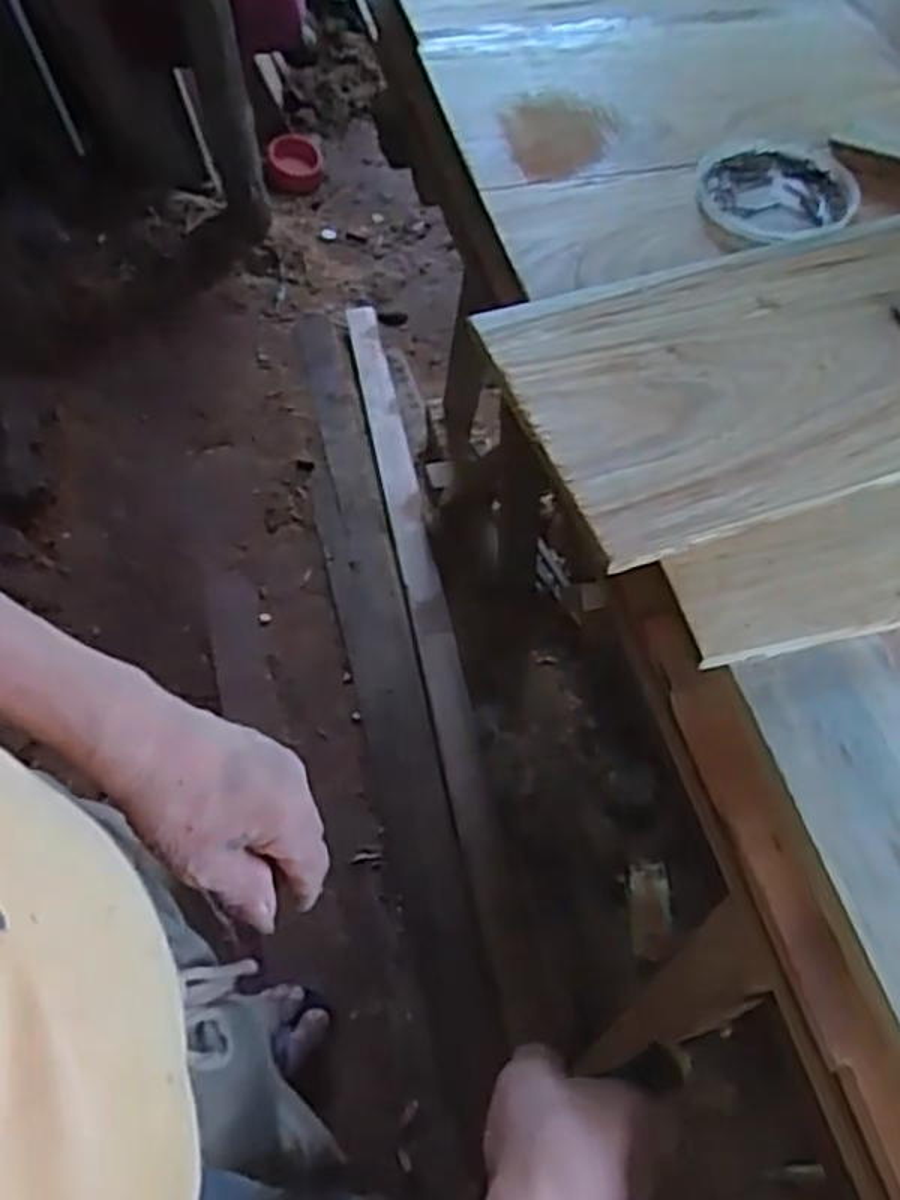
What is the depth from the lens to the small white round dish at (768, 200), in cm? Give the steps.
Opposite edges: (697, 204), (856, 181)
Physical size parallel to the image plane: about 12.6 cm
Size in the image = sqrt((856 - 697)^2 + (204 - 181)^2) = 161 px
Focal length: about 940 px
Distance = focal length * physical size / size in the image = 940 * 12.6 / 161 = 73.6 cm
